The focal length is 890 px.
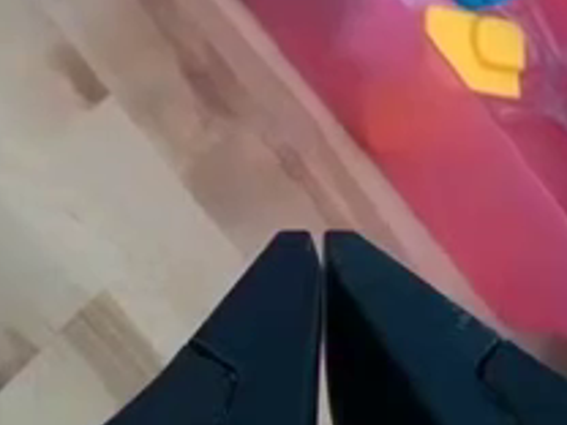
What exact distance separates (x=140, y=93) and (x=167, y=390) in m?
0.230

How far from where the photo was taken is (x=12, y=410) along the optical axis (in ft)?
0.821

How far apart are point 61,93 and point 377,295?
8.13 inches

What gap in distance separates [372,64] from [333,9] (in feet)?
0.077

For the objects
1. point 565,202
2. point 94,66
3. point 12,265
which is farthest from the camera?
point 565,202

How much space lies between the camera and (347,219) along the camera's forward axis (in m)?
0.329

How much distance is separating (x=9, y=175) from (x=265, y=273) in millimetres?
187

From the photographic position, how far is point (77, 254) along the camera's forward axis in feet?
0.880

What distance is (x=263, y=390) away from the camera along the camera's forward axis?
0.225 feet

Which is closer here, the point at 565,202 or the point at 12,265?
the point at 12,265

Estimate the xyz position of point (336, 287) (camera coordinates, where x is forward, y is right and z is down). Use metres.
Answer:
(0.094, 0.005, 0.008)

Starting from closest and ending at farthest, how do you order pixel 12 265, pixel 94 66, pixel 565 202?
pixel 12 265
pixel 94 66
pixel 565 202

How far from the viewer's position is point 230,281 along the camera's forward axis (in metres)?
0.297

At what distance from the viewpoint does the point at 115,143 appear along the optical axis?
28.1 centimetres

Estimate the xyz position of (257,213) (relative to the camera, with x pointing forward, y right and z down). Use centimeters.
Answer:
(30.7, -0.9, 0.0)

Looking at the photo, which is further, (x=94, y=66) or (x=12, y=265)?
(x=94, y=66)

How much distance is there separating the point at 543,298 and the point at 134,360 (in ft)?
0.504

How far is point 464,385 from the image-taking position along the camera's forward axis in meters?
0.071

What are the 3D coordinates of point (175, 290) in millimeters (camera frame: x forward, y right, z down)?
(285, -34, 24)

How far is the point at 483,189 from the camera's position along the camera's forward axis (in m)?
0.311

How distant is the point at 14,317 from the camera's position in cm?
25.5
